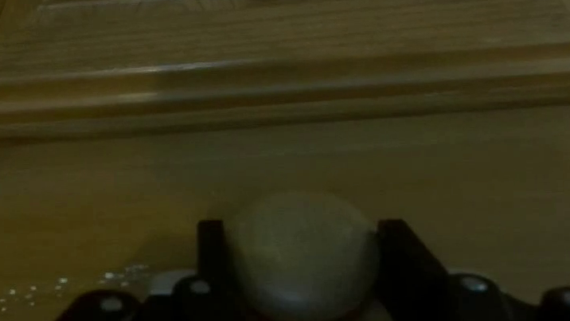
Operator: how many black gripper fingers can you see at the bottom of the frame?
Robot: Two black gripper fingers are visible.
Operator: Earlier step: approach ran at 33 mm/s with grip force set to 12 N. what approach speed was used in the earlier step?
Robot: The approach ran at 33 mm/s.
Operator: The point at (5, 209) nearer to the lens than the round wooden knob at (304, 268)?
Robot: no
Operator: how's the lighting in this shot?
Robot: It's dim, with the whole scene looking quite dark.
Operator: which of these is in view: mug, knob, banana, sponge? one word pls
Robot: Knob
